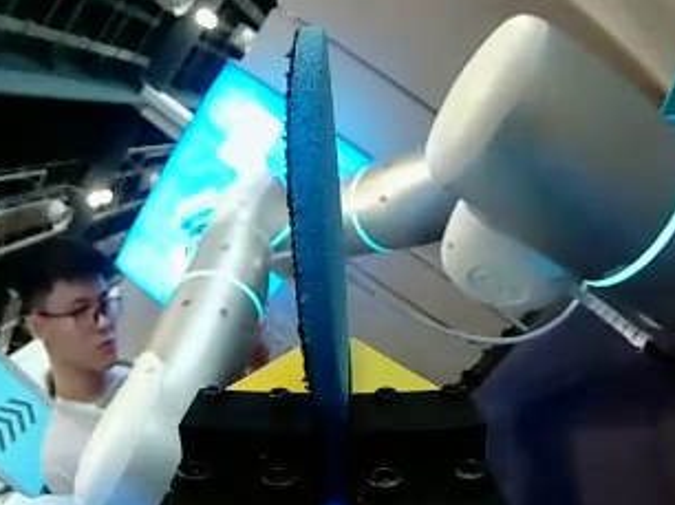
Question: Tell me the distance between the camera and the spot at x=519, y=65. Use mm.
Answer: 165 mm

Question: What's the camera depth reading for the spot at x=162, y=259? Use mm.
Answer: 1857 mm

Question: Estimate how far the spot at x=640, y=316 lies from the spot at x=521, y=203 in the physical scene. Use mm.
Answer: 112 mm

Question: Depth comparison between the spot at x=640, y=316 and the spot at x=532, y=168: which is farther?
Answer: the spot at x=640, y=316

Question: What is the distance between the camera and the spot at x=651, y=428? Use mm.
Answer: 470 mm

